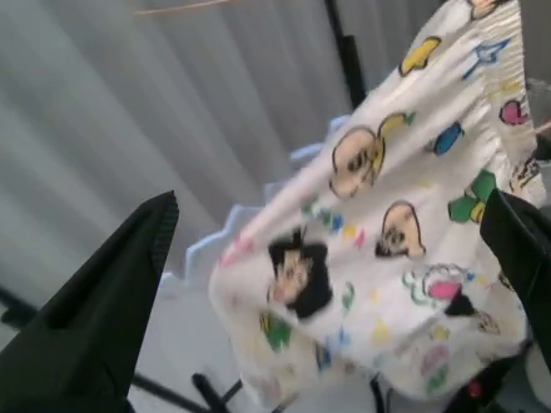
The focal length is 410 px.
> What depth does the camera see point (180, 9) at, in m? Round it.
About 1.16 m.
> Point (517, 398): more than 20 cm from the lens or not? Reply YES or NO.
YES.
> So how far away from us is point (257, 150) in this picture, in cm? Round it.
About 155 cm.
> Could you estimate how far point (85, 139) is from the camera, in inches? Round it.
About 46 in.
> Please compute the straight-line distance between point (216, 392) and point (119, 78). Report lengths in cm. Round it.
About 95 cm.
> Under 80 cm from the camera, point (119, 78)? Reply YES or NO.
NO.
